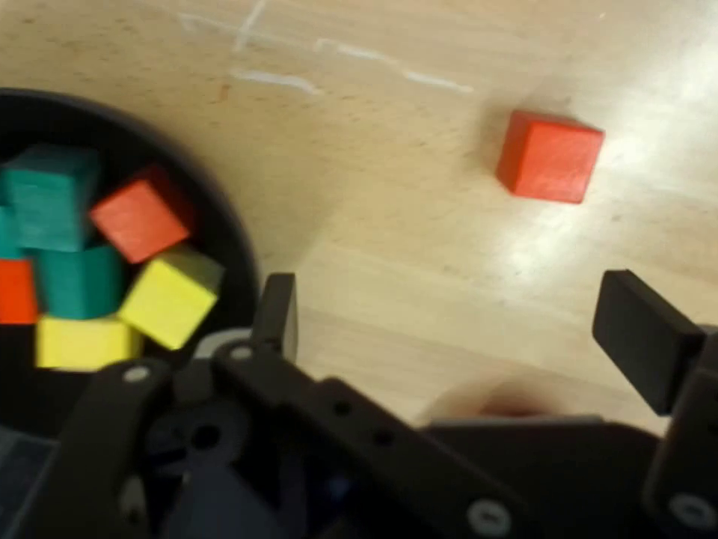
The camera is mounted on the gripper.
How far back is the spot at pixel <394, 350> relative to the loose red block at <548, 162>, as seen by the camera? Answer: 7.5 centimetres
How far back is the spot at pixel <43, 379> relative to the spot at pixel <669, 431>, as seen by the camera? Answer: 20.7 centimetres
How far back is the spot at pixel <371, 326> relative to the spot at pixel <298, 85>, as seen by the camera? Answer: 5.7 centimetres
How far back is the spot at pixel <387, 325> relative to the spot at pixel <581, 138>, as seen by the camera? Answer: 7.2 centimetres
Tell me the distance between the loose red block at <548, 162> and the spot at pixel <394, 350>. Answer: 14.3 centimetres
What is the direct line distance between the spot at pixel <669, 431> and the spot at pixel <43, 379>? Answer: 29.9 centimetres
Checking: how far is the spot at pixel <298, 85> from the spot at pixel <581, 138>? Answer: 13.8 centimetres
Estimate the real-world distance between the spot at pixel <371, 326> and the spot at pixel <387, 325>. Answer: 1.0 centimetres
